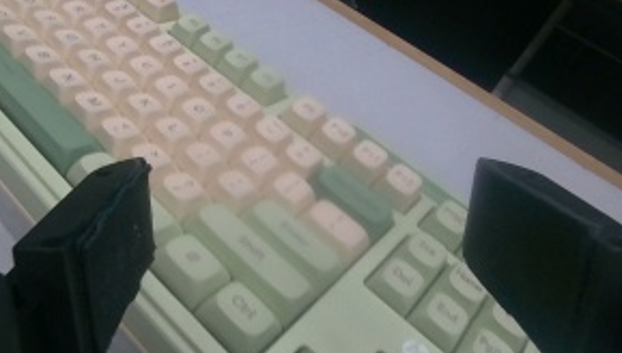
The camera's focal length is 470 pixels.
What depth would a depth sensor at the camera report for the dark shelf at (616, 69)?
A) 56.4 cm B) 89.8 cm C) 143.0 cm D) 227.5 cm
C
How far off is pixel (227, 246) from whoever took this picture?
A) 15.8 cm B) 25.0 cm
A
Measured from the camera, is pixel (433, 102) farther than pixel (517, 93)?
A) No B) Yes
A
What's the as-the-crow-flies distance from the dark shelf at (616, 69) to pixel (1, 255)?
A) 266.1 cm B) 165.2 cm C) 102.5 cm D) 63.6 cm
B
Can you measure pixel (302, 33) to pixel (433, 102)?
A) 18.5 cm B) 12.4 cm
B
